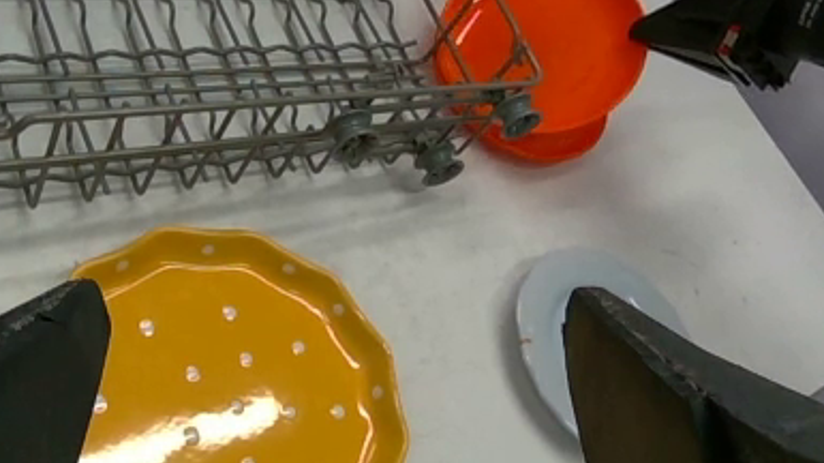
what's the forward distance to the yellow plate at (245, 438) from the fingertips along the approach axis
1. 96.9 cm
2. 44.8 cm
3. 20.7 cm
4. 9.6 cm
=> 4. 9.6 cm
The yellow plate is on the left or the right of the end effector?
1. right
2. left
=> 2. left
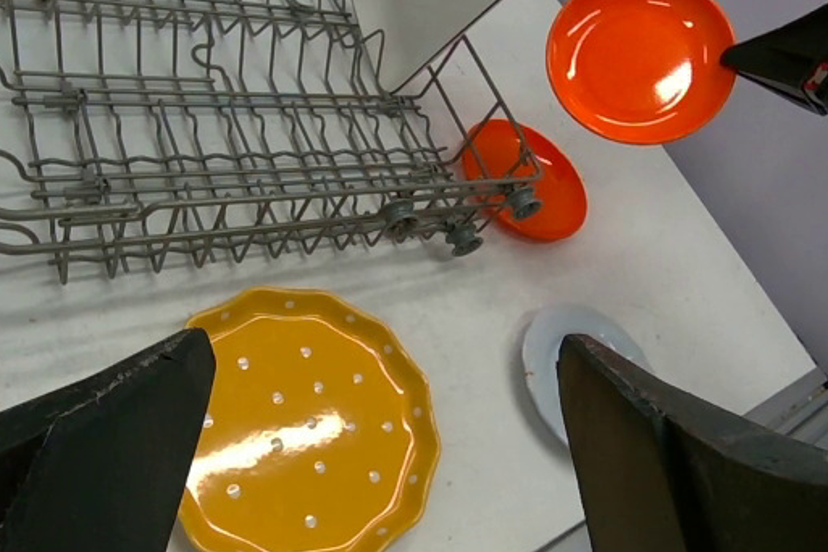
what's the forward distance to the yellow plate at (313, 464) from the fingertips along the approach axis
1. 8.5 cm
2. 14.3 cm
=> 1. 8.5 cm
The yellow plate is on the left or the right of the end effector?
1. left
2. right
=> 1. left
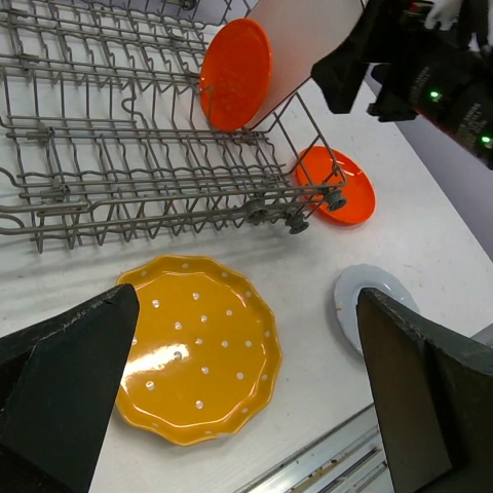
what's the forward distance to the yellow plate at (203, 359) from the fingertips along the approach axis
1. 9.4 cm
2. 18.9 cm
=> 1. 9.4 cm
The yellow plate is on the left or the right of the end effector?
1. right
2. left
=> 2. left
